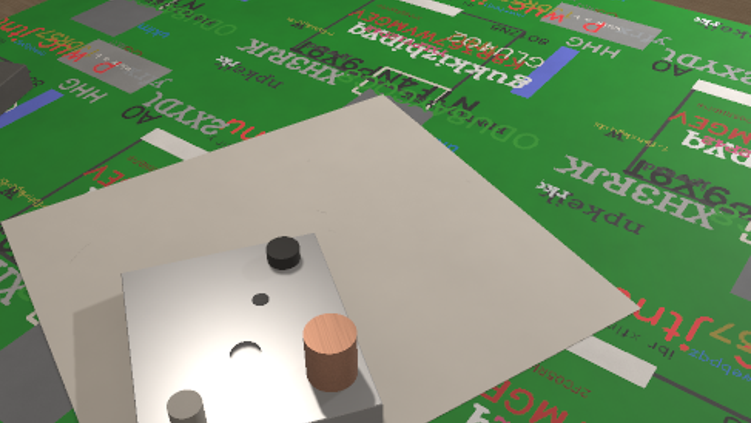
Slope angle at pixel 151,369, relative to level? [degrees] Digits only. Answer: 0
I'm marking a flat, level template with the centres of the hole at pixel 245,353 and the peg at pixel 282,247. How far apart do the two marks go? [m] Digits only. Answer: 0.07
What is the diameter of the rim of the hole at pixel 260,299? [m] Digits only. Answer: 0.01
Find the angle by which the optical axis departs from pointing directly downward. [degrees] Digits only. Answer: 50
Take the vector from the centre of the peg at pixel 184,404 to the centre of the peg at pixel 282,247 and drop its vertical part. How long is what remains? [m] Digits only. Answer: 0.12
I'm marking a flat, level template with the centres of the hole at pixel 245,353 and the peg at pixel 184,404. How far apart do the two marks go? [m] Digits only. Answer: 0.05
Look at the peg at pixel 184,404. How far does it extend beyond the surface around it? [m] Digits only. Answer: 0.02
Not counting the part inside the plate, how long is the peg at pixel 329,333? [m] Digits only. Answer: 0.03
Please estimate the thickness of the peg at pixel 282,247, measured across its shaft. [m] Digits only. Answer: 0.02
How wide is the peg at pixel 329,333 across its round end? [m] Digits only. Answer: 0.03
